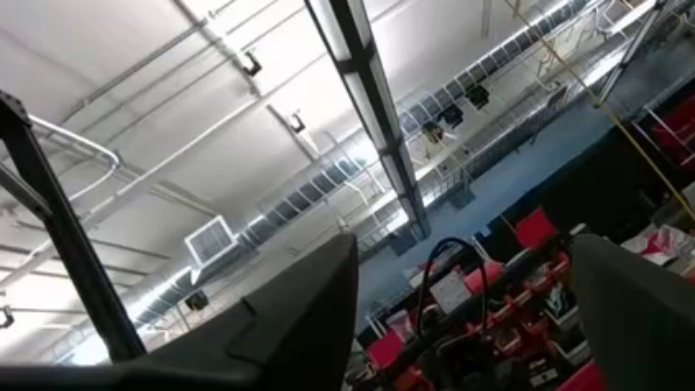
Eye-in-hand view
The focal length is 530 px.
Point (620, 163) is how far from the camera? Use metres.
4.25
Distance to point (508, 181) exceeds distance to point (501, 38) by how much? Use metres.
0.77
whether point (137, 76) is farther from the viewer than point (114, 306)
(yes/no)
Yes.
Which object lies further away from the lens, point (138, 298) or point (158, 89)?
point (138, 298)
